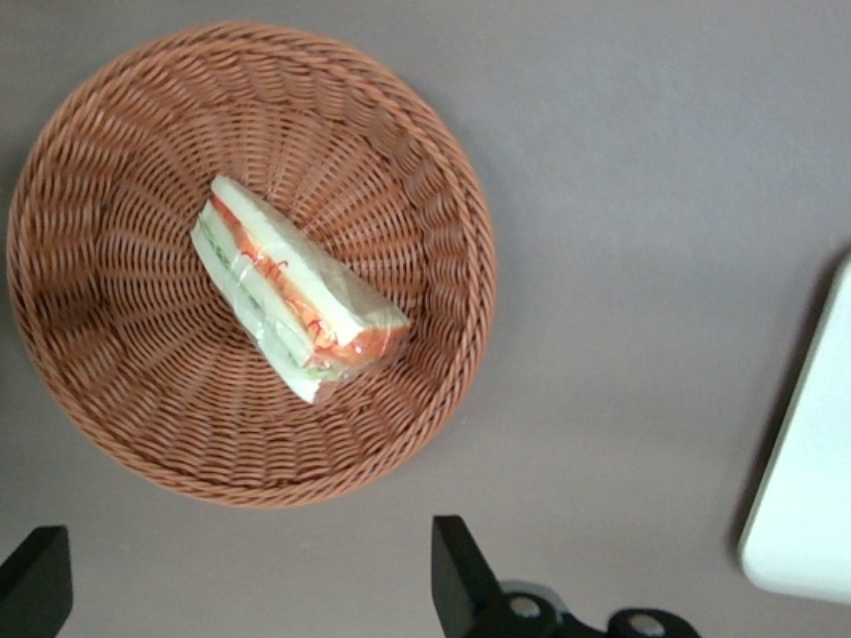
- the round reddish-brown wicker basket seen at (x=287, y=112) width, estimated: 29 centimetres.
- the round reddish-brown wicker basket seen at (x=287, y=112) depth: 38 centimetres.
